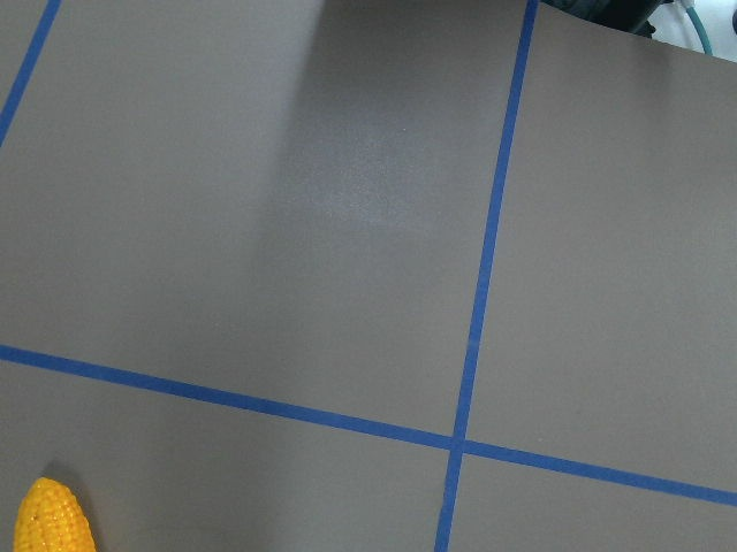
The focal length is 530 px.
Please report the distance between the lens and the surface at (134,337). Measure in centimeters. Digits only.
39.8
distance the surface at (134,337) and the surface at (557,315)
Measure in centimeters. Digits only.
33.7
Let me know the depth of the surface at (54,408). Measure in centimeters. Digits only.
38.1
How far does the camera sit from the surface at (439,331) (centimeters)? Digits only.
42.8
